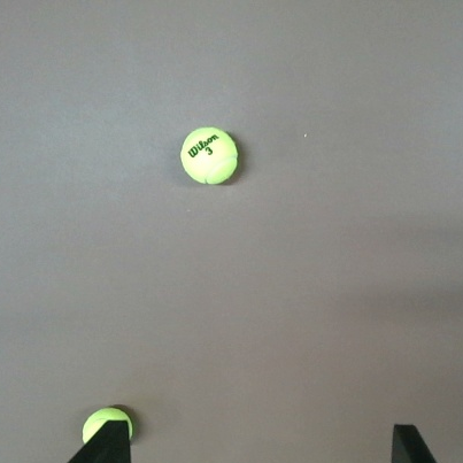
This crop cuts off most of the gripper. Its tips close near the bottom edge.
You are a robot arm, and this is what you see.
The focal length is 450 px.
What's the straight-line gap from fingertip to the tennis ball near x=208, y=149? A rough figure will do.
~43 cm

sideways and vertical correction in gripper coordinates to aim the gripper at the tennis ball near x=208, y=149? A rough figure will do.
left 9 cm, then up 18 cm

